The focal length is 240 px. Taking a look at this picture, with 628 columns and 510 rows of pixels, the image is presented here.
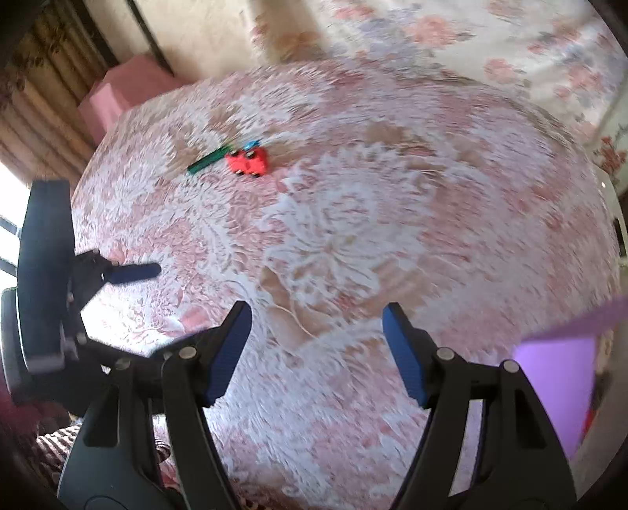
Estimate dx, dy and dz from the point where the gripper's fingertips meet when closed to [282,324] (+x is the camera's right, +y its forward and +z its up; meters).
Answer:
(-0.035, 0.092, -0.039)

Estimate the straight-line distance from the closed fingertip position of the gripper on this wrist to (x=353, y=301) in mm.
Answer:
98

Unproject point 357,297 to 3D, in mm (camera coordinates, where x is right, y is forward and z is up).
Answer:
(37, 221, -49)

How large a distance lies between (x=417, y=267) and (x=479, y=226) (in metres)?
0.09

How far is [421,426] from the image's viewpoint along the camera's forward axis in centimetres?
16.5

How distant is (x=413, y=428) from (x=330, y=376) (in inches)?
3.97

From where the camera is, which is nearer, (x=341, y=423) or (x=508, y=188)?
(x=341, y=423)

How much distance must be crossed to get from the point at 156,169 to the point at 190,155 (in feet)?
0.26

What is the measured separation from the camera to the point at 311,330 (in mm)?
216

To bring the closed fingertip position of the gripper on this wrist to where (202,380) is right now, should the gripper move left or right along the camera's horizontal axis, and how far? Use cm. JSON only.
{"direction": "left", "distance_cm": 3.7}

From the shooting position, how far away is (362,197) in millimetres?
258

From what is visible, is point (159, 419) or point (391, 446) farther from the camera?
point (159, 419)

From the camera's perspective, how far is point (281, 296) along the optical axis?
23.2 centimetres

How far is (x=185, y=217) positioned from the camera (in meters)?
0.30

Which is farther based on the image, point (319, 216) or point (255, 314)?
point (319, 216)

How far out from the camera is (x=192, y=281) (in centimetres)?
25.6

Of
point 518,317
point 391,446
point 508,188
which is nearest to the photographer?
point 391,446

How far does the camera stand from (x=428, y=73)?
341 mm

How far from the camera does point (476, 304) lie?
0.651 feet

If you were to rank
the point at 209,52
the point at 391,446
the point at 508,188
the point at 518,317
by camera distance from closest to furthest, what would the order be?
the point at 391,446
the point at 518,317
the point at 508,188
the point at 209,52

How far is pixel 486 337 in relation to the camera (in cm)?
18.4

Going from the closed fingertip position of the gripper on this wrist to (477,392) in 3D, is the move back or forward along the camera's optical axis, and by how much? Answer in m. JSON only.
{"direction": "back", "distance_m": 0.072}

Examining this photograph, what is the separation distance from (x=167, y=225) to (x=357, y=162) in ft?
0.90

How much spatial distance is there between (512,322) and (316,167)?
0.940ft

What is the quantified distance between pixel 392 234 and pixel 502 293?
13.9cm

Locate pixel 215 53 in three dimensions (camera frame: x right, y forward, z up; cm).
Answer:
(-37.5, 61.8, 70.1)

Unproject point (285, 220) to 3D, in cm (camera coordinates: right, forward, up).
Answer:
(-3.5, 26.2, 2.7)
